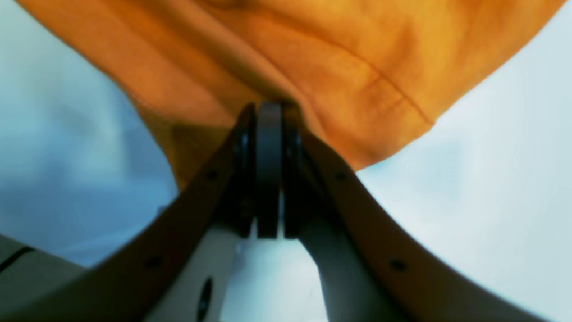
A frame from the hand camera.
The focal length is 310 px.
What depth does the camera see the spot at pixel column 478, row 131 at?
approximately 124 millimeters

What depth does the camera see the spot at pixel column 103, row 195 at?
approximately 119 millimeters

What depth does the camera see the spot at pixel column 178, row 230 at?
approximately 65 millimeters

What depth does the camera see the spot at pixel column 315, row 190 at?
approximately 82 millimeters

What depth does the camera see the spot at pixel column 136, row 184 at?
approximately 119 millimeters

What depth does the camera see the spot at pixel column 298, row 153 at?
approximately 92 millimeters

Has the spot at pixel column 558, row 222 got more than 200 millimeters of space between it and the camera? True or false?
false

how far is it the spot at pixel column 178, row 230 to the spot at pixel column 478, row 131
approximately 118 millimeters

